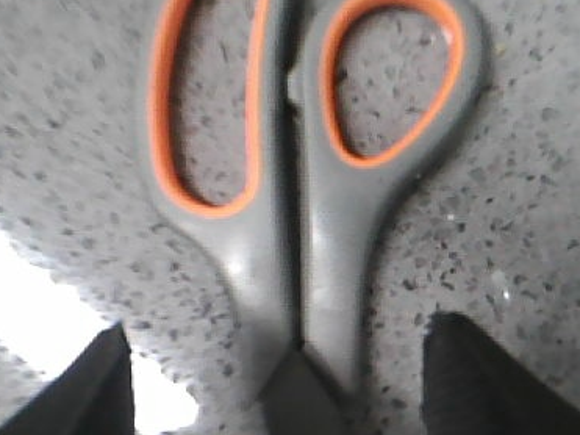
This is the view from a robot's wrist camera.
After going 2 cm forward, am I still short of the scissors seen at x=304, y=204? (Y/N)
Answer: Y
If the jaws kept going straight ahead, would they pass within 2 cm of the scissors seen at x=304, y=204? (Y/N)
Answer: Y
